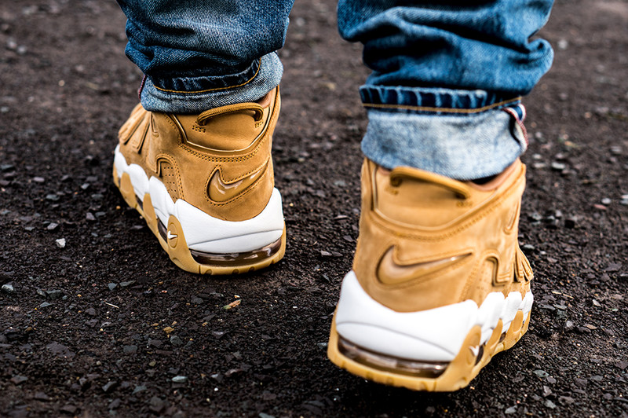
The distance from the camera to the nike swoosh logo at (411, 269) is six hundred forty-one millimetres.
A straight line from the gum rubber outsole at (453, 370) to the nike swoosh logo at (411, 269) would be seventy-nine millimetres long.
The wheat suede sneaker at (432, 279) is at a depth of six hundred forty-two millimetres.
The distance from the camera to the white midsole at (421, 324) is six hundred thirty-nine millimetres.
